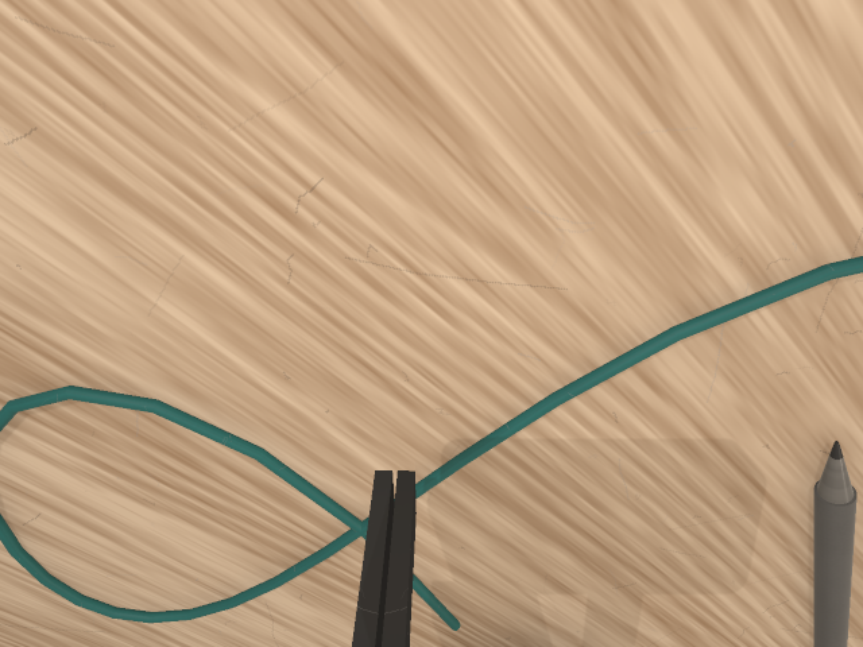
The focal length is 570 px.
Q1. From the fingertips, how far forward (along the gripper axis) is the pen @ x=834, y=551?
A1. 1.0 in

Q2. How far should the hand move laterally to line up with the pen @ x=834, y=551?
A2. 5.1 in to the right

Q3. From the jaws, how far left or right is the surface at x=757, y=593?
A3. 4.8 in to the right

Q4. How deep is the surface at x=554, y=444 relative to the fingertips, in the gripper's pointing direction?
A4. 1.3 in

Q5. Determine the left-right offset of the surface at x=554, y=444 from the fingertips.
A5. 1.7 in to the right

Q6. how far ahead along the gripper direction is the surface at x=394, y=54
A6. 1.3 in

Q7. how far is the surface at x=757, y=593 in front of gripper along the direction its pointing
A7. 1.3 in

